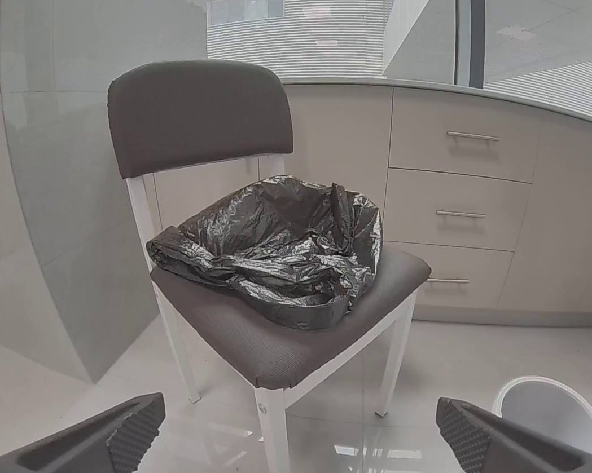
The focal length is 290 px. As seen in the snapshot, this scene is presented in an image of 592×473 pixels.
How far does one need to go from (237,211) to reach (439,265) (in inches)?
27.04

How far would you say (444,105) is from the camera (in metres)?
0.703

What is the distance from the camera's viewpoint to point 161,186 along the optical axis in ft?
3.078

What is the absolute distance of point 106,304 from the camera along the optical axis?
0.770m

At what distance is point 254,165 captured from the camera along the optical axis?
0.860 metres

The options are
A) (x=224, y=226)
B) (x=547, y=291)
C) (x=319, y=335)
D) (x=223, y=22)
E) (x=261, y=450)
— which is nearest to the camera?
(x=319, y=335)

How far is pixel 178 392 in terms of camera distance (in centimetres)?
72.0

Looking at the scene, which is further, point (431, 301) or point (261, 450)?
point (431, 301)

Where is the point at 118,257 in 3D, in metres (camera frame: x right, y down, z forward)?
(-0.554, 0.058, 0.825)

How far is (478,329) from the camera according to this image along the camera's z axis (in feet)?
3.128

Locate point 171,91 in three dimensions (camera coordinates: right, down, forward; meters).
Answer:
(-0.213, -0.254, 0.456)

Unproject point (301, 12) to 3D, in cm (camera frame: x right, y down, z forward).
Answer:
(2.8, -103.2, 116.4)

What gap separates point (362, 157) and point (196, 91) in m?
0.480

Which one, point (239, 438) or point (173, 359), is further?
point (173, 359)

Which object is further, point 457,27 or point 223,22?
point 223,22

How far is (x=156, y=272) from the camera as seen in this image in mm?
479

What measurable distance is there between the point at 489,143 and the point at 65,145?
3.633 feet

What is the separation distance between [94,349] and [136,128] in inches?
26.04

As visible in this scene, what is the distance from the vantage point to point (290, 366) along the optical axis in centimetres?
27.9

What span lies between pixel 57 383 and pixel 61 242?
18.94 inches

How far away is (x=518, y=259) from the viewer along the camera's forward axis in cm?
81.0

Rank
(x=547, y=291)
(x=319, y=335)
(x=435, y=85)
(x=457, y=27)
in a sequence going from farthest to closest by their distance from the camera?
1. (x=457, y=27)
2. (x=547, y=291)
3. (x=435, y=85)
4. (x=319, y=335)

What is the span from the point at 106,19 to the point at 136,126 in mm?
553
